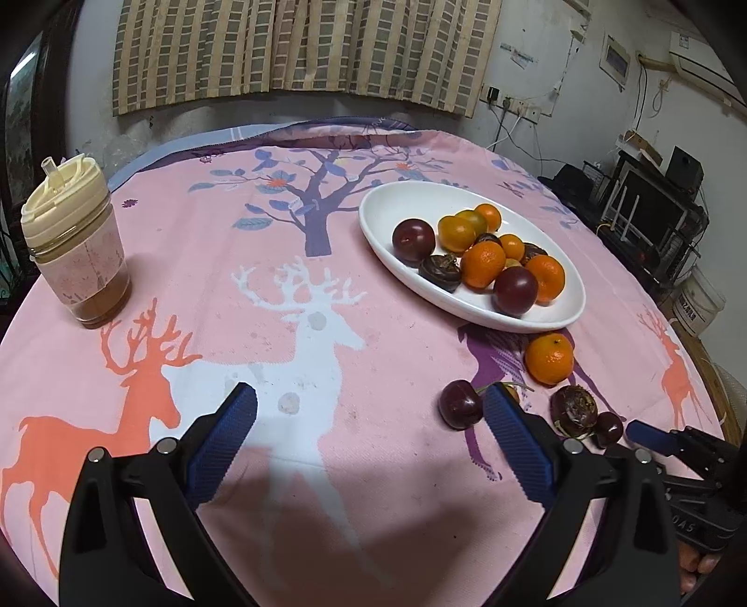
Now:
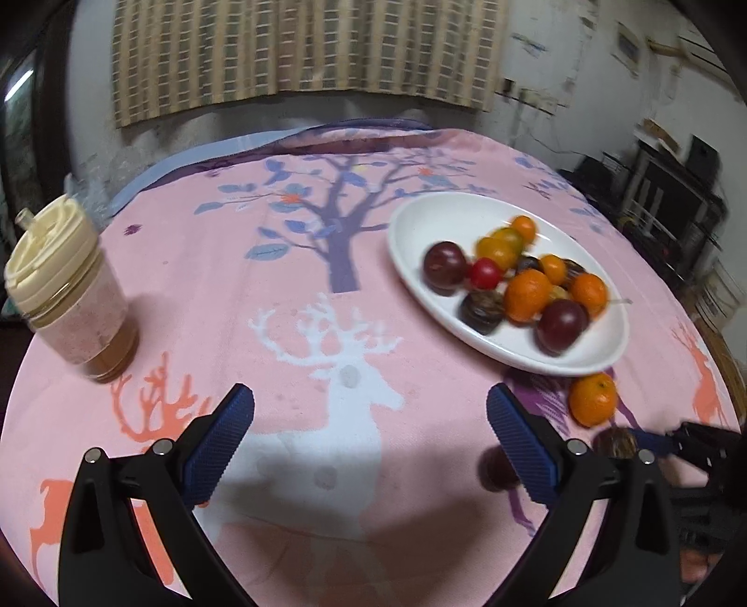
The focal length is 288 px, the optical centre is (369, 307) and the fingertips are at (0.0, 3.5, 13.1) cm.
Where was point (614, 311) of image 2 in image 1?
[573, 287]
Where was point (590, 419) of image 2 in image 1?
[546, 375]
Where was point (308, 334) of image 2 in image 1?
[283, 286]
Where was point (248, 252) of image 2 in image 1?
[234, 223]
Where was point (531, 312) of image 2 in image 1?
[488, 279]
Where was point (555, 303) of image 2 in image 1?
[509, 269]
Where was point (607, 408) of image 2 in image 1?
[562, 365]
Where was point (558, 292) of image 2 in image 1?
[513, 263]
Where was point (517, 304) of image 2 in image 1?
[473, 268]
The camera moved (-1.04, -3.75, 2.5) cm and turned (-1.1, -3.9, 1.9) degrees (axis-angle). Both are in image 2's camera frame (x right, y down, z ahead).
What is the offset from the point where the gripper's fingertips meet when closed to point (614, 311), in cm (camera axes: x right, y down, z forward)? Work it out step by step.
In image 1: (573, 287)
Lens distortion: too large to triangulate
Depth ~ 21.3 cm
Right of the camera ~ 24.9 cm
Down from the camera ~ 0.4 cm
Offset = (right, down, depth) - fingertips = (24.9, 0.4, 21.3) - (0.0, 3.5, 13.1) = (24.9, -3.1, 8.2) cm
Between the fingers? no
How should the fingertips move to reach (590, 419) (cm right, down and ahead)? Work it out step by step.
In image 1: (546, 375)
Lens distortion: too large to triangulate
Depth ~ 14.7 cm
Right of the camera ~ 15.7 cm
Down from the camera ~ 7.9 cm
Offset = (right, down, depth) - fingertips = (15.7, 7.9, 14.7) - (0.0, 3.5, 13.1) = (15.7, 4.4, 1.6) cm
Between the fingers? no
